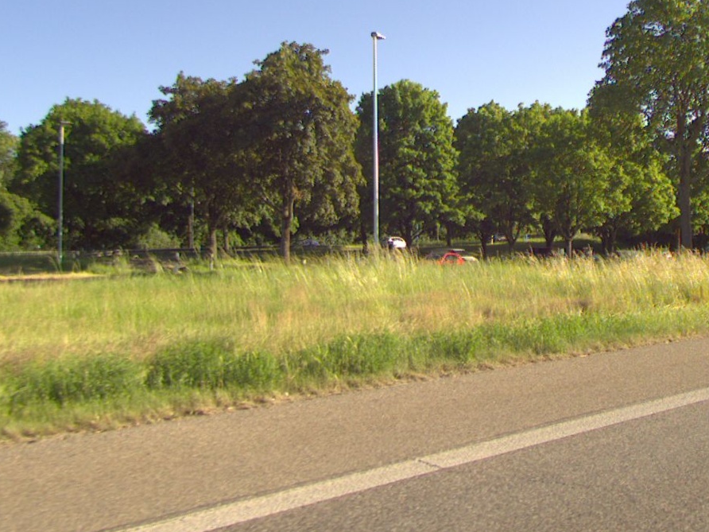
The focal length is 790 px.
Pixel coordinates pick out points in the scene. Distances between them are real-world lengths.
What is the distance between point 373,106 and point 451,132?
760 centimetres

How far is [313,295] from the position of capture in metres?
16.7

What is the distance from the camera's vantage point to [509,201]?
2277 inches

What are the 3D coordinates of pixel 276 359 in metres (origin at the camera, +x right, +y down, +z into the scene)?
(-0.81, 0.94, 8.44)

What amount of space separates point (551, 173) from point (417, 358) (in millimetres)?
44156

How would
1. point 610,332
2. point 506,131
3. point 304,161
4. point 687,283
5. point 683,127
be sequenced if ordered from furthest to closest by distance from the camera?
point 506,131 > point 304,161 > point 683,127 > point 687,283 > point 610,332

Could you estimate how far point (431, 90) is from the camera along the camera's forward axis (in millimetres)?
72215

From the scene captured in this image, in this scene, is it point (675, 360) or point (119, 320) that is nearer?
point (675, 360)

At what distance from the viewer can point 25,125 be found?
214 feet

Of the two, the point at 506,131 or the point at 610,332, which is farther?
the point at 506,131

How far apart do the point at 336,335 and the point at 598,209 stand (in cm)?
5406

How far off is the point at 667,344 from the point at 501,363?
311 centimetres

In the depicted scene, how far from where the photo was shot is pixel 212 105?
4093 centimetres

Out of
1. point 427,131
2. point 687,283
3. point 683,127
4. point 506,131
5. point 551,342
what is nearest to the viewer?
point 551,342

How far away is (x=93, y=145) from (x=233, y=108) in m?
35.4

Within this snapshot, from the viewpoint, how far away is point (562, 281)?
16.8 meters

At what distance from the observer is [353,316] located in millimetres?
12675

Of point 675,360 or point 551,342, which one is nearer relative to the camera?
point 675,360

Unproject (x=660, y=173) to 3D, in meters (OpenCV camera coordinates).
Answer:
(23.07, -6.64, 57.75)

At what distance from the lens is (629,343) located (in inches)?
434

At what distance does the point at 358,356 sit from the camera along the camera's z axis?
8.44 metres

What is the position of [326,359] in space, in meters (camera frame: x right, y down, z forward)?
(-0.28, 0.92, 8.21)

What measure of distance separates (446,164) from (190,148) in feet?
103
